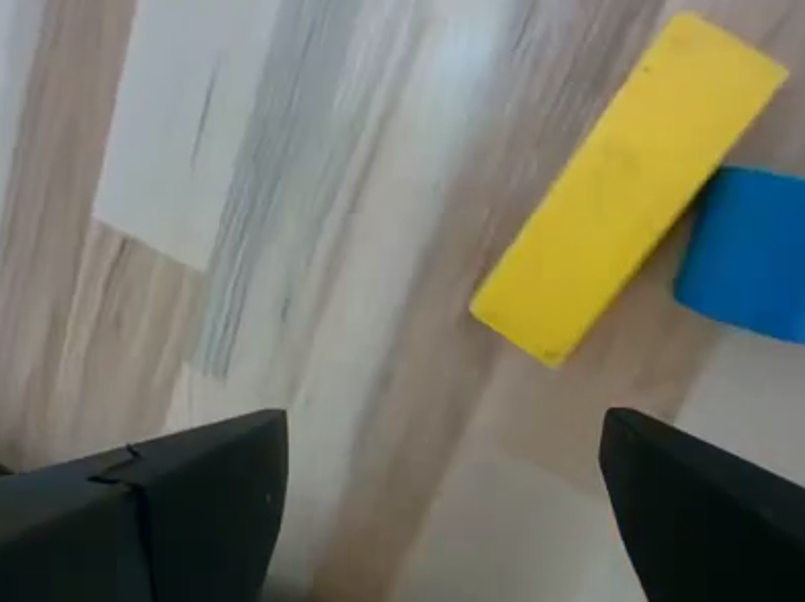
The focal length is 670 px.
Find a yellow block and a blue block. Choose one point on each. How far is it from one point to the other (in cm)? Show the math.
Yellow block: at (699, 87), depth ≈ 13.3 cm
Blue block: at (795, 246), depth ≈ 13.1 cm
Offset in the image plane ≈ 3.7 cm
Depth offset = 13.3 − 13.1 = 0.2 cm
Distance = √(offset in the image plane² + depth offset²) = √(3.7² + 0.2²) = 3.7 cm
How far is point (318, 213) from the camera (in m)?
0.183
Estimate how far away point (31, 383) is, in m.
0.235
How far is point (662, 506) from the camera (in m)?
0.086
